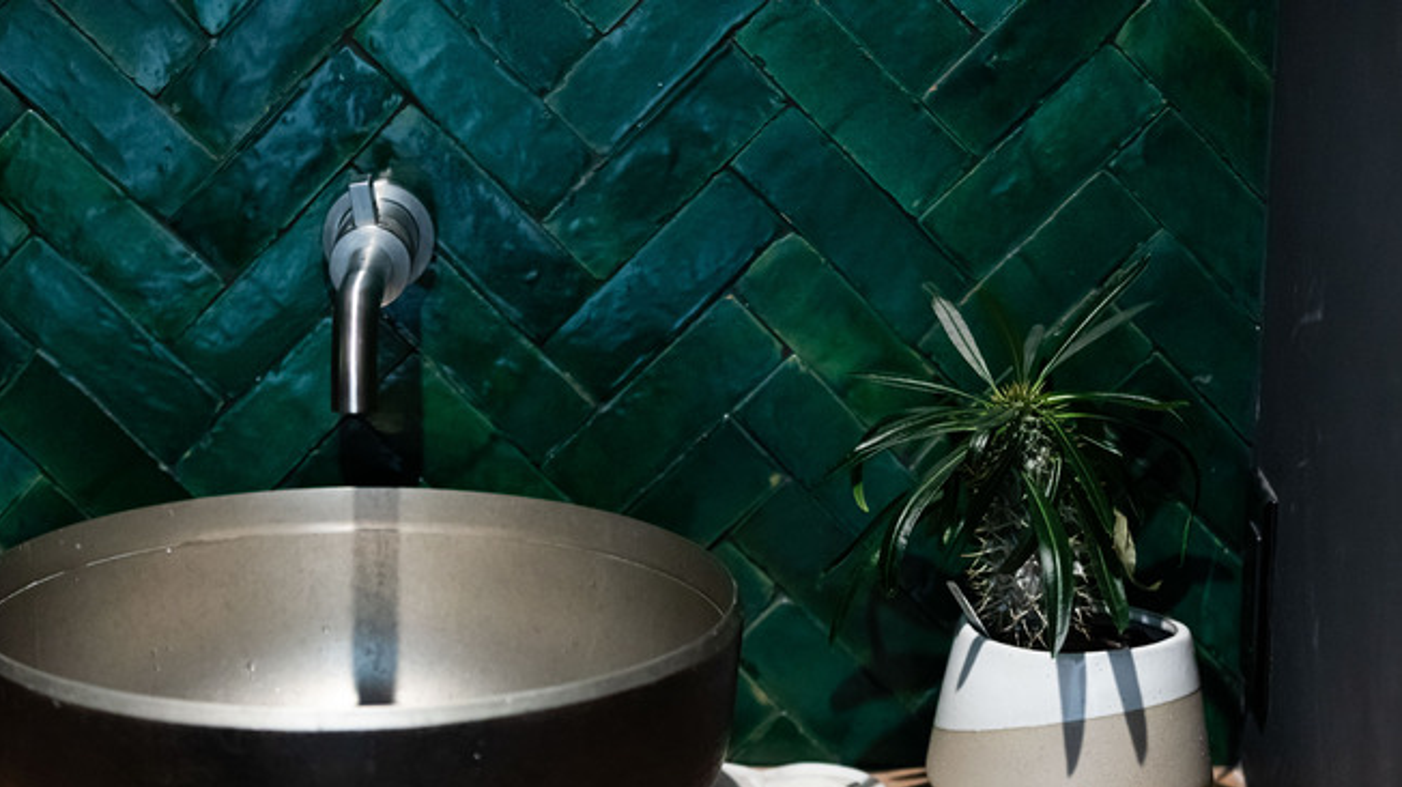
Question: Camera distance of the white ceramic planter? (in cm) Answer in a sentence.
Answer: The white ceramic planter sits 147 centimetres from the camera.

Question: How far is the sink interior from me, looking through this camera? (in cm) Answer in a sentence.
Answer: From where the picture was taken, the sink interior is about 153 centimetres away.

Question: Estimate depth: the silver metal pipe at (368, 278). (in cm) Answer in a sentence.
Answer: The distance from the camera to the silver metal pipe at (368, 278) is 146 centimetres.

